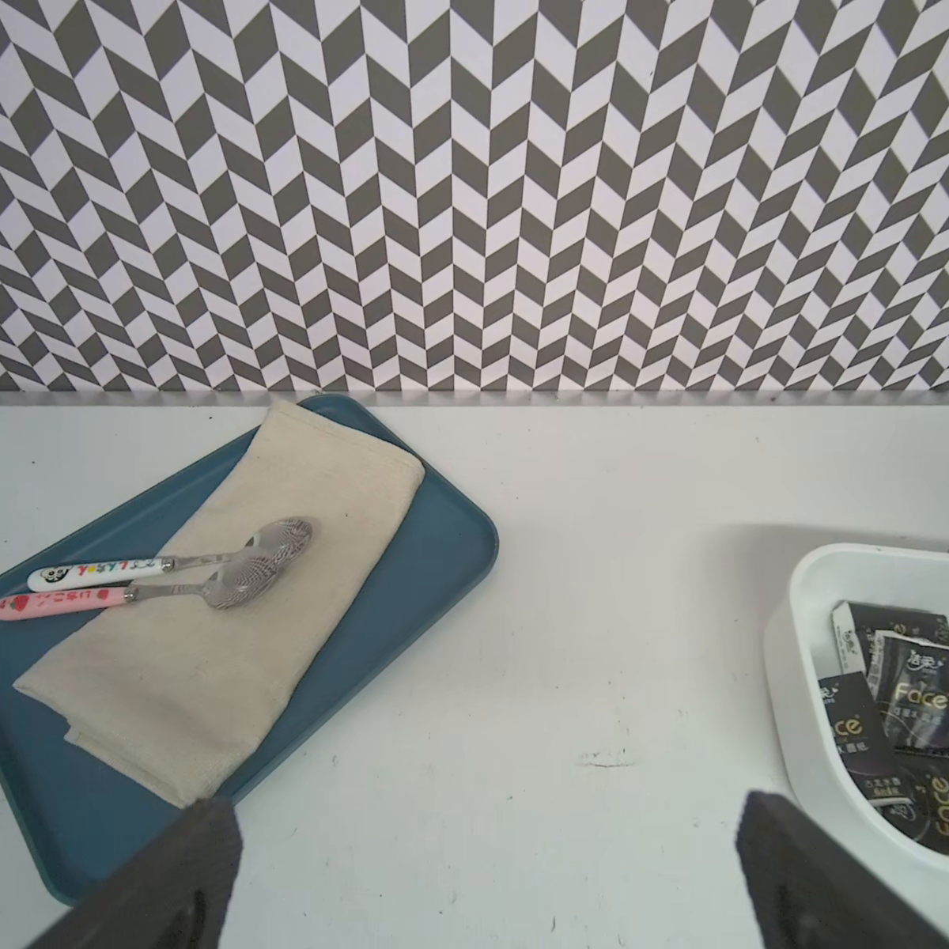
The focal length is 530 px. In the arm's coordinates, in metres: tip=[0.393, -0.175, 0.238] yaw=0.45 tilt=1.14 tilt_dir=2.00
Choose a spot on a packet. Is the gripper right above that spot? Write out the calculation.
Packet: at (863, 621)
Going straight down, the gripper lands at: (424, 888)
Offset right in the picture ≈ 0.278 m
Offset up in the picture ≈ 0.131 m
Picture right, in the arm's axes = (cos(yaw), sin(yaw)) = (cos(0.45), sin(0.45)) = (0.900, 0.435)
Picture up, in the arm's axes = (-sin(yaw), cos(yaw)) = (-0.435, 0.900)
Move = offset right × picture right + offset up × picture up = 0.278 × (0.900, 0.435) + 0.131 × (-0.435, 0.900) = (0.193, 0.239) m
Goal = tip + move = (0.393, -0.175) + (0.193, 0.239) = (0.586, 0.064) m
Distance to move = √(0.193² + 0.239²) = 0.307 m
Lined up (within 0.02 m)? 0.307 ≥ 0.02, so no
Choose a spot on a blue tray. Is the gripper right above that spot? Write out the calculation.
Blue tray: at (88, 815)
Going straight down, the gripper lands at: (424, 888)
Offset right in the picture ≈ -0.186 m
Offset up in the picture ≈ 0.030 m
Picture right, in the arm's axes = (cos(yaw), sin(yaw)) = (cos(0.45), sin(0.45)) = (0.900, 0.435)
Picture up, in the arm's axes = (-sin(yaw), cos(yaw)) = (-0.435, 0.900)
Move = offset right × picture right + offset up × picture up = -0.186 × (0.900, 0.435) + 0.030 × (-0.435, 0.900) = (-0.180, -0.054) m
Goal = tip + move = (0.393, -0.175) + (-0.180, -0.054) = (0.213, -0.229) m
Distance to move = √((-0.180)² + (-0.054)²) = 0.188 m
Lined up (within 0.02 m)? 0.188 ≥ 0.02, so no
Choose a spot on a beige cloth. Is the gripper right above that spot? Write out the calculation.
Beige cloth: at (172, 680)
Going straight down, the gripper lands at: (424, 888)
Offset right in the picture ≈ -0.156 m
Offset up in the picture ≈ 0.096 m
Picture right, in the arm's axes = (cos(yaw), sin(yaw)) = (cos(0.45), sin(0.45)) = (0.900, 0.435)
Picture up, in the arm's axes = (-sin(yaw), cos(yaw)) = (-0.435, 0.900)
Move = offset right × picture right + offset up × picture up = -0.156 × (0.900, 0.435) + 0.096 × (-0.435, 0.900) = (-0.182, 0.019) m
Goal = tip + move = (0.393, -0.175) + (-0.182, 0.019) = (0.211, -0.156) m
Distance to move = √((-0.182)² + 0.019²) = 0.183 m
Lined up (within 0.02 m)? 0.183 ≥ 0.02, so no
